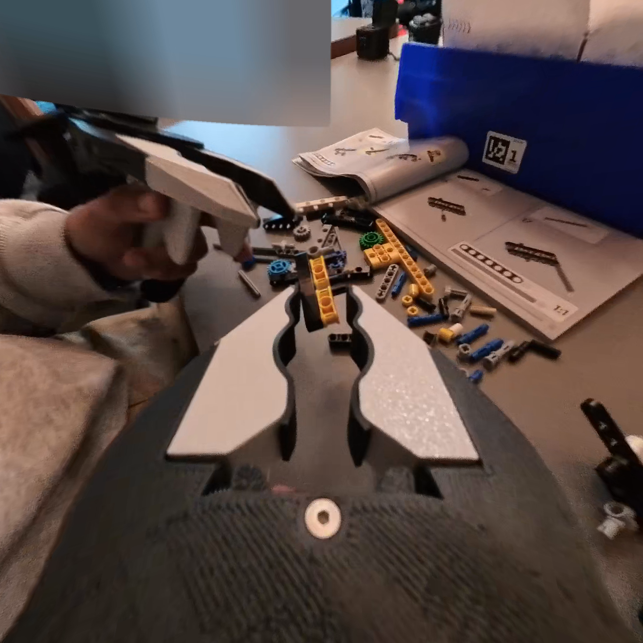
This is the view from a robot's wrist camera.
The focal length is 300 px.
(1) Pick the nearer of the black sub-assembly at 621,469 and the yellow beam cross at 392,258. Tell me briefly.
Solution: Pretty sure it's the black sub-assembly.
(2) From the camera, how far is the spot at pixel 552,314? Tell me briefly.
Solution: About 0.193 metres.
(3) Is the blue bin at 545,113 less than 0.1 metres away from where the picture was taken? (yes/no)
Solution: No.
(4) What's the depth to the open instruction booklet at 526,266? Tell me briefly.
Solution: Maybe 0.221 metres.
(5) what is distance of the spot at pixel 477,101 to the camera
Tell me briefly.
Solution: 0.268 metres or so.
(6) Compute the depth of the green gear at 370,240 in camera coordinates. Tell me briefly.
Solution: I'd say 0.264 metres.
